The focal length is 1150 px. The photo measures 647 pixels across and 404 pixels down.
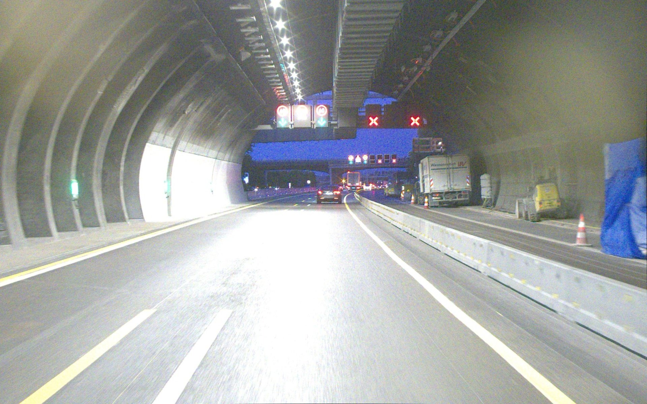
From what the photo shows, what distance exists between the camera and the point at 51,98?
93.4ft

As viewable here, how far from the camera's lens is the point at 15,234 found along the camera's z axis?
81.5 ft

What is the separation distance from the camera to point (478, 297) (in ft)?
50.7

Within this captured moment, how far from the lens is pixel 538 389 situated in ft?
27.8

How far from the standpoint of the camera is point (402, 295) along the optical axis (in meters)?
15.7

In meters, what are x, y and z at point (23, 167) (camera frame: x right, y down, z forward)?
(-6.58, -0.67, 25.55)

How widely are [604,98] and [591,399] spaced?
31981mm

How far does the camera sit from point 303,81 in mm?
68399

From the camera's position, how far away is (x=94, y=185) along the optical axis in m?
34.8

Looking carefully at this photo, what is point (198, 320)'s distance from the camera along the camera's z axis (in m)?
12.7

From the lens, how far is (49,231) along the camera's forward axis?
28.6 m

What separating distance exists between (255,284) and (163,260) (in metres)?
5.24

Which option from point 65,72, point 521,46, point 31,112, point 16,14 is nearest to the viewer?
point 16,14

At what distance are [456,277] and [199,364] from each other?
979 centimetres

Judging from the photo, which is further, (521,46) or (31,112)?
(521,46)

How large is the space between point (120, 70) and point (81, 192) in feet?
11.5

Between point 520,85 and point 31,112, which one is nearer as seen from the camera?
point 31,112

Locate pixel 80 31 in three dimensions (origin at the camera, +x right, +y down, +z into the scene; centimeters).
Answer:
(-526, -362, 2523)

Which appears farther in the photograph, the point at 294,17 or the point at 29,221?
the point at 294,17

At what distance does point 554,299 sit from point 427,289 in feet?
10.8

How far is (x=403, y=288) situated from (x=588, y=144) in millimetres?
29233

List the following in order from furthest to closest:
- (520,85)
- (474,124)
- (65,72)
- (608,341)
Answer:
1. (474,124)
2. (520,85)
3. (65,72)
4. (608,341)

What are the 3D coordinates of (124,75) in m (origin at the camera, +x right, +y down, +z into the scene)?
(-5.47, -3.38, 32.02)
